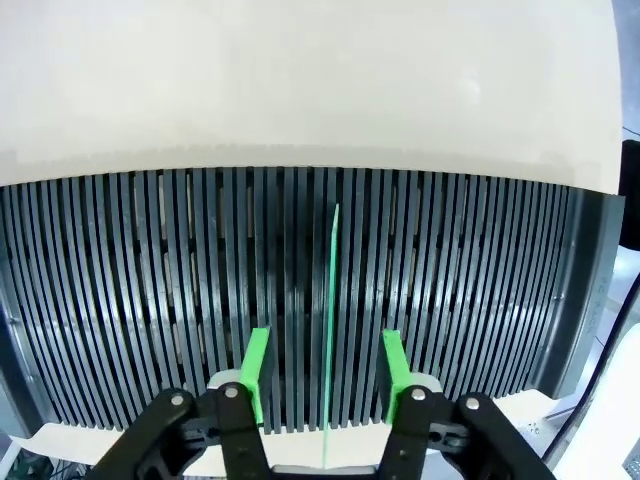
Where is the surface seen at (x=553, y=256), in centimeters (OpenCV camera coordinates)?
(17.6, 0.6, 22.9)

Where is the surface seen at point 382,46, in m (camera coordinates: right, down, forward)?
(0.039, -0.125, 0.194)

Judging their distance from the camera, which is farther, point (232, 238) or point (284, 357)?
point (284, 357)

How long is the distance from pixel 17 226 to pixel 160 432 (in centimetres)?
17.2

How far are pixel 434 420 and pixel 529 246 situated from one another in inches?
7.01

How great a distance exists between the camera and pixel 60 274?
176 mm

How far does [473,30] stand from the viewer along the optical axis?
7.81 inches

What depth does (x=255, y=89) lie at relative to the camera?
0.189 meters

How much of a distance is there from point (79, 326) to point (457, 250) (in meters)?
0.242

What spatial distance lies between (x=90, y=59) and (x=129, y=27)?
0.031m

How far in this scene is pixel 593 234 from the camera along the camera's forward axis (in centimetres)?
21.3

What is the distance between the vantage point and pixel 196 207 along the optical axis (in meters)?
0.179

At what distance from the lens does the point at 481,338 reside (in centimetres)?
23.7

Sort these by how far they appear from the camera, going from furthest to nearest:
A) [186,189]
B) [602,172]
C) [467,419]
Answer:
[602,172], [186,189], [467,419]

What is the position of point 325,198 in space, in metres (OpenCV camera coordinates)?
(0.003, -0.027, 0.193)

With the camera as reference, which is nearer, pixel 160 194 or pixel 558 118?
pixel 160 194

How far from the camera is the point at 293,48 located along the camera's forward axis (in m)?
0.186

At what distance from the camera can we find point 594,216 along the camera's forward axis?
21.1 centimetres

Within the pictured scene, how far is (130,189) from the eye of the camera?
0.562ft

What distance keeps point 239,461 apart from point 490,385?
242 millimetres

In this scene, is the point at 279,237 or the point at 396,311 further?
the point at 396,311

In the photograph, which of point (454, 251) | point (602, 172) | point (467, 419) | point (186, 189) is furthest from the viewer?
point (602, 172)

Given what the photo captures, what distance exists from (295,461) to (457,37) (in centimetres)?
34.8
